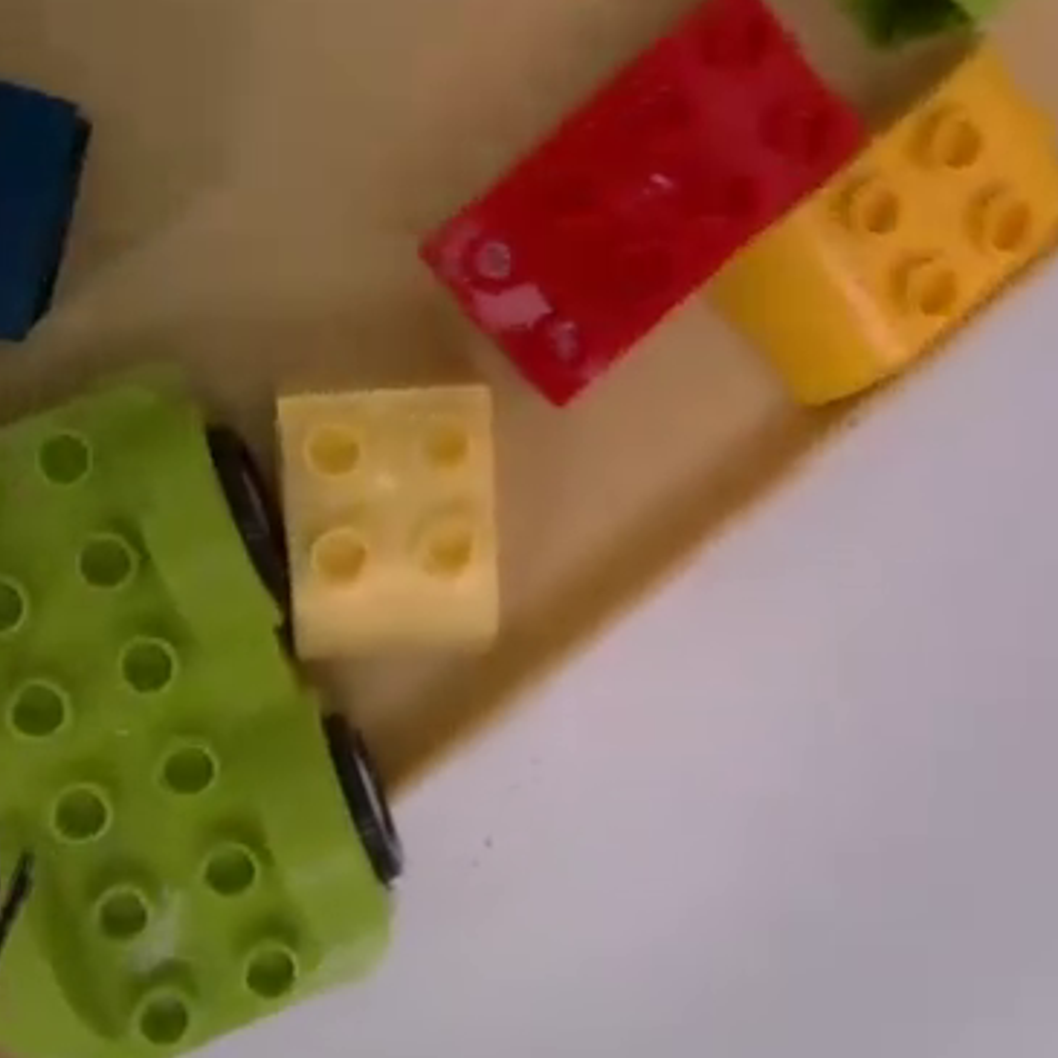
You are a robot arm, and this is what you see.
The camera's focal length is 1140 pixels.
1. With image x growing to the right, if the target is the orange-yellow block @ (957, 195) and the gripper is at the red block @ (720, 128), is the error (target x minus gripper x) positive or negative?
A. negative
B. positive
B.
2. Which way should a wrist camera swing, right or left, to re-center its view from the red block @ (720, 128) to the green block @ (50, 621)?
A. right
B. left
B.
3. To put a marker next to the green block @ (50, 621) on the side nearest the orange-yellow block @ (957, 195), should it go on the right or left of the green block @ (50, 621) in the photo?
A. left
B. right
B.
